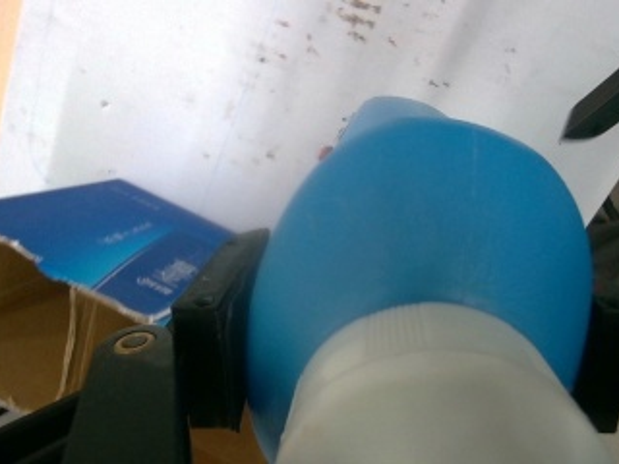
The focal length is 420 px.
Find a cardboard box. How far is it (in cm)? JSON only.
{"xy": [64, 265], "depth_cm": 23.4}
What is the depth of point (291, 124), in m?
0.35
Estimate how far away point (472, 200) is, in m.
0.07
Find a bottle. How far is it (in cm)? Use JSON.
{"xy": [428, 242], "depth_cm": 6.8}
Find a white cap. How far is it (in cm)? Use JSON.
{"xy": [428, 387], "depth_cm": 4.8}
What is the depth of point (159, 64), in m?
0.35
